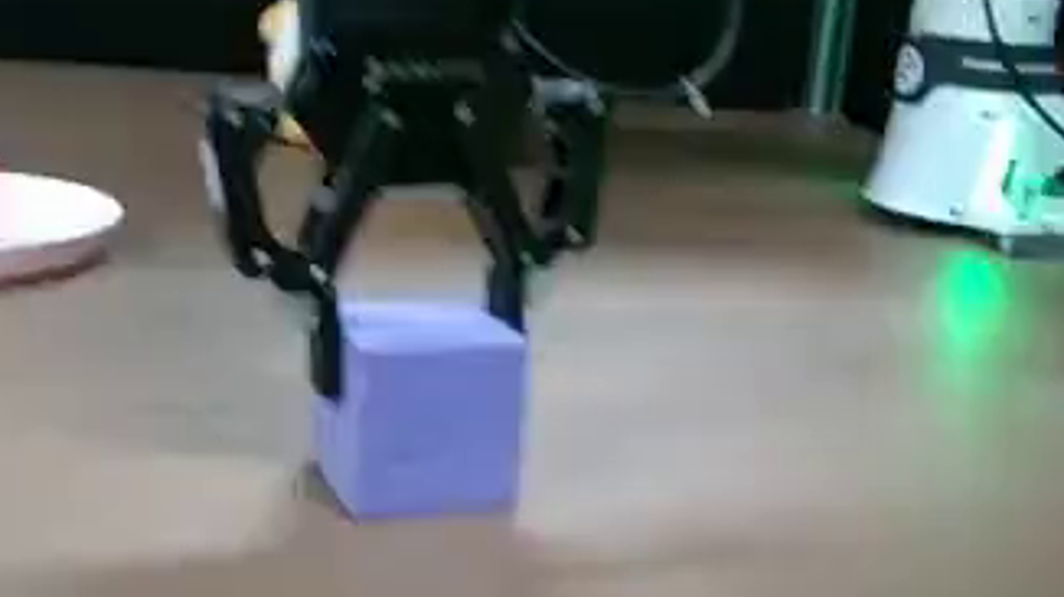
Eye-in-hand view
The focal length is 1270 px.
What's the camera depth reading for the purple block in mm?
416
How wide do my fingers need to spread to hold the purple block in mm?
74
